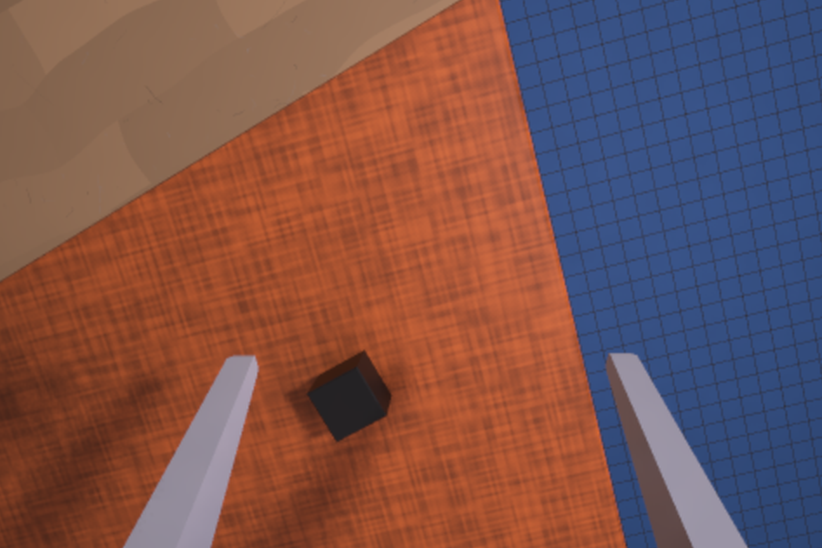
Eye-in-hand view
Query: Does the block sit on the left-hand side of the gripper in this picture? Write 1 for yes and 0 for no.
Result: 1
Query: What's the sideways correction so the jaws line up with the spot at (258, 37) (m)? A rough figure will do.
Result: left: 0.07
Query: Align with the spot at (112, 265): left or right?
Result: left
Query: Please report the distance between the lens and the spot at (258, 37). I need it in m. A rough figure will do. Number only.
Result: 0.22
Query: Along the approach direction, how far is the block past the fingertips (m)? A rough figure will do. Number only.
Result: 0.05
